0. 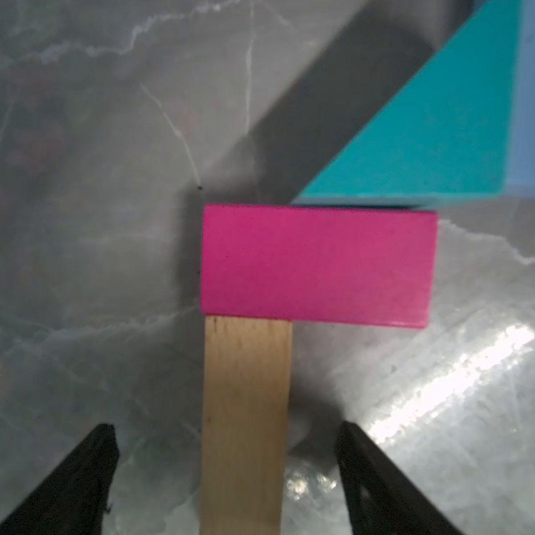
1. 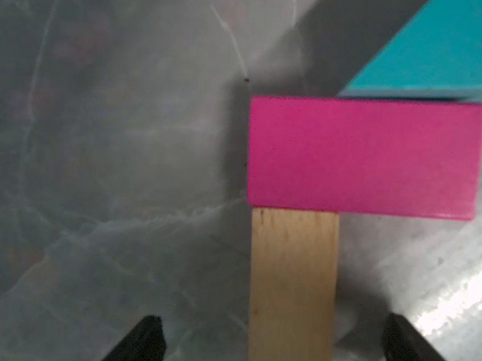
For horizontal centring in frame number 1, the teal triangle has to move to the left.
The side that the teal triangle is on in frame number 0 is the right.
